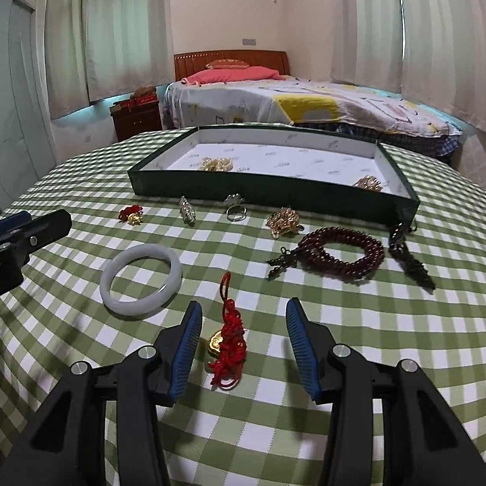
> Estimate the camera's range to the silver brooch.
around 22.8 centimetres
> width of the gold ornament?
around 2.9 centimetres
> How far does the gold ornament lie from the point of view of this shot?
around 20.3 centimetres
